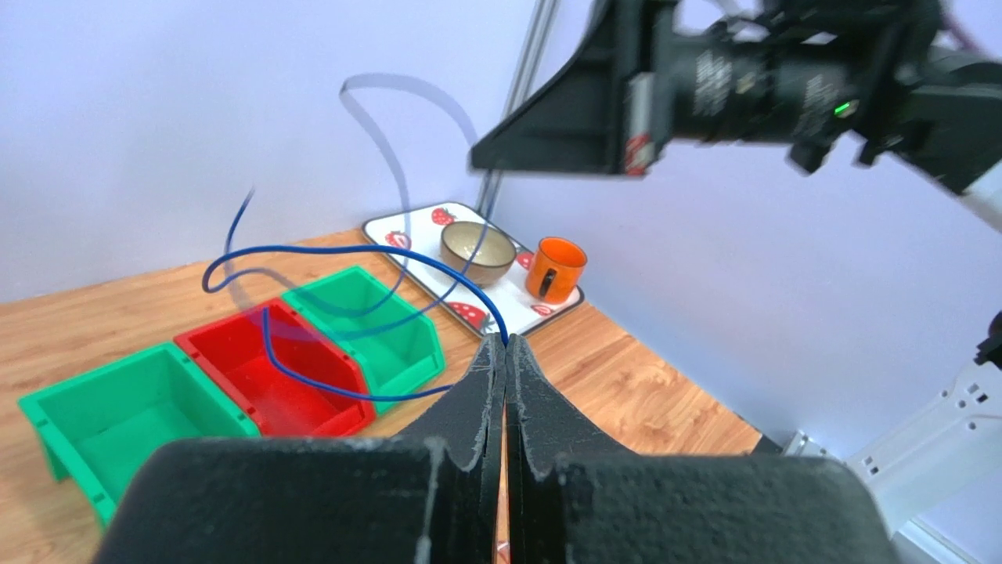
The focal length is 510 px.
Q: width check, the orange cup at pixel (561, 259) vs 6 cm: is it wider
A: yes
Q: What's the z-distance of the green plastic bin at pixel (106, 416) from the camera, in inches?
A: approx. 18.9 in
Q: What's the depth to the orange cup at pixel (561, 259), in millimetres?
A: approx. 892 mm
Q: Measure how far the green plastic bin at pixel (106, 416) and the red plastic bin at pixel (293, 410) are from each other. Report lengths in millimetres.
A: approx. 169 mm
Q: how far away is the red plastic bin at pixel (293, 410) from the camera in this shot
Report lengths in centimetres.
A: approx. 57.0 cm
